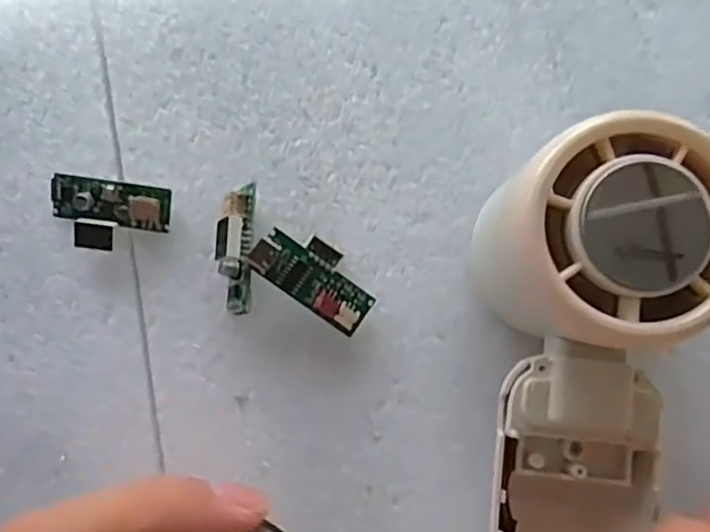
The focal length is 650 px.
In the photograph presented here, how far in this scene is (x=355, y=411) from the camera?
0.644 feet

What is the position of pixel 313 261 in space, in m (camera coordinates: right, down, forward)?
(-0.013, -0.001, 0.194)

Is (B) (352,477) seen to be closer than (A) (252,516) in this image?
No

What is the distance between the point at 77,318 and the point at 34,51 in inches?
3.67

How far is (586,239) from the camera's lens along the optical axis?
15.4 centimetres

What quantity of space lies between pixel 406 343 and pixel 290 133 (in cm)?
7.8

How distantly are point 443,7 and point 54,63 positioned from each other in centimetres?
13.4

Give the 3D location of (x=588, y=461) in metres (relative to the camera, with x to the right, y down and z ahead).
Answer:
(0.063, 0.053, 0.181)

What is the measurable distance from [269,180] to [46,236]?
0.241ft

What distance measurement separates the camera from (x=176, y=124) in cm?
21.2

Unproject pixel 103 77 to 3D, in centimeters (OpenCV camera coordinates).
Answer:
(-8.4, -6.3, 21.4)

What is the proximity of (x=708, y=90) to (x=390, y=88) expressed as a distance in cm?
10.8

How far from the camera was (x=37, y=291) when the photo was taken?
19.9 cm

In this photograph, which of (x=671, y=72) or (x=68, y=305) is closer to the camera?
(x=68, y=305)

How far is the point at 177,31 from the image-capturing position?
0.720ft

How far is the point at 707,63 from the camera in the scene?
0.233m

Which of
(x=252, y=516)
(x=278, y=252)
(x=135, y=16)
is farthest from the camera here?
(x=135, y=16)

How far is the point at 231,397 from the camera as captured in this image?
0.195 metres

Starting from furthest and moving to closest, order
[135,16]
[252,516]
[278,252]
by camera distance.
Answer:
1. [135,16]
2. [278,252]
3. [252,516]

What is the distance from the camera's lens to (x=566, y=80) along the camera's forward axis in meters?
0.226

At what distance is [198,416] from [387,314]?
0.065 meters

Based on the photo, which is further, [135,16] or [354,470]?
[135,16]

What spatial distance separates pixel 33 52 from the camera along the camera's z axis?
0.215m
